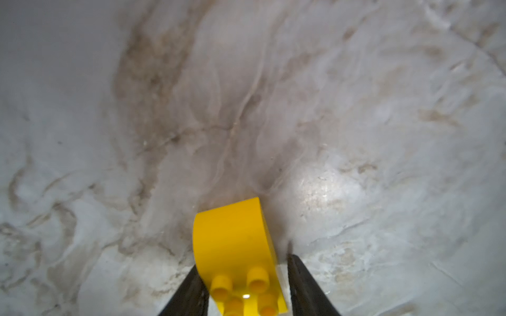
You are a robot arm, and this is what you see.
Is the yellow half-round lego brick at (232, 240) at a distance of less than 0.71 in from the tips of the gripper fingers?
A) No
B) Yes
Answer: A
